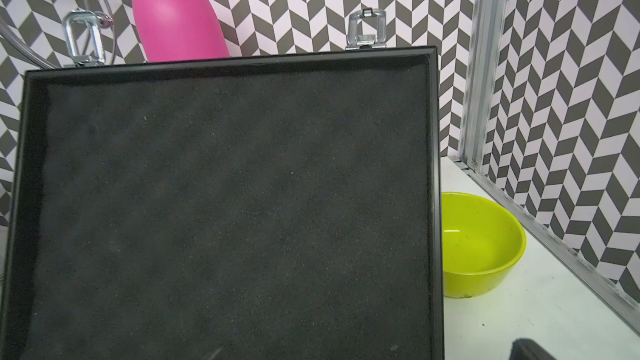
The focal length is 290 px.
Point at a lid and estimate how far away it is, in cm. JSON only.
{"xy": [226, 197], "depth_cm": 19.2}
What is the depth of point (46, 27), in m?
0.352
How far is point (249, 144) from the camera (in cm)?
19.3
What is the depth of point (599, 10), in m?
0.301
